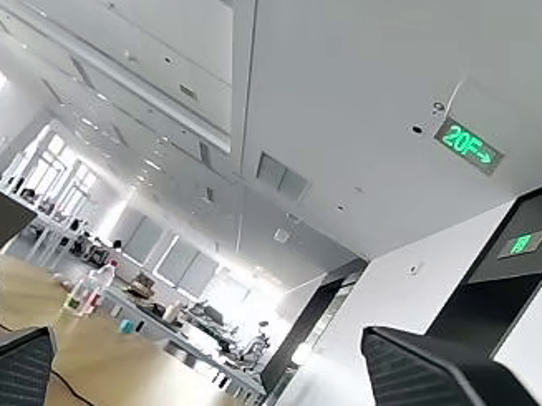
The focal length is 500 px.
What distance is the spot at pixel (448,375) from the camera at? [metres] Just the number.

0.072

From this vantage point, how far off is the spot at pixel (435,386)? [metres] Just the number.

0.075

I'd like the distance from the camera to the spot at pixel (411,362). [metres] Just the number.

0.082

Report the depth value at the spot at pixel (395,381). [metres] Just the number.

0.088

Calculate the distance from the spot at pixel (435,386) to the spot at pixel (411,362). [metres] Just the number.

0.008

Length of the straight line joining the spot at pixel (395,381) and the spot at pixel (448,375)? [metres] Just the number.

0.017

